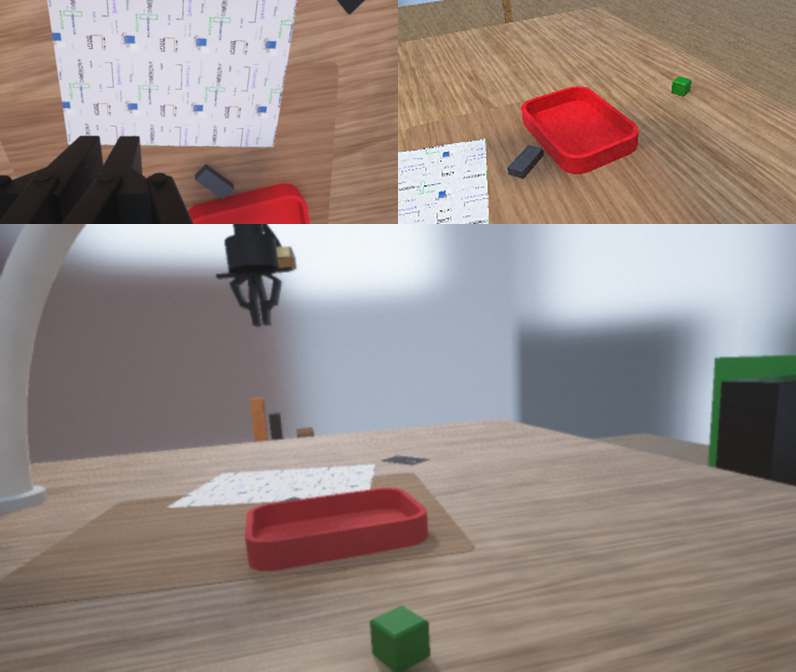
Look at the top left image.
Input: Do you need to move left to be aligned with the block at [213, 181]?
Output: no
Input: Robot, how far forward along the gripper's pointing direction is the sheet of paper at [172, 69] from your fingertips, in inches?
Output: 10.4
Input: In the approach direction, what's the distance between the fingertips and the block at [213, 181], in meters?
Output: 0.257
